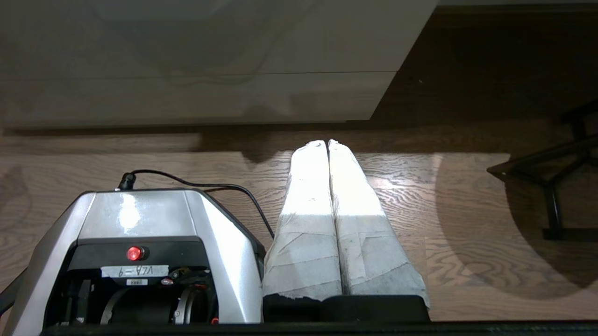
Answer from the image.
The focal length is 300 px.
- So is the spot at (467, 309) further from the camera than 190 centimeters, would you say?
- no
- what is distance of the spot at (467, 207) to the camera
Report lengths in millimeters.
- 812 millimeters
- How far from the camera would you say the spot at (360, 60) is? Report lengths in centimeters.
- 57.0 centimeters
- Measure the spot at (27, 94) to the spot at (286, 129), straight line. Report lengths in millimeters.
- 611 millimeters
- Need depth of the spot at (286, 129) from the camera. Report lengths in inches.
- 34.0 inches
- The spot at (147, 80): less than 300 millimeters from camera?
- no
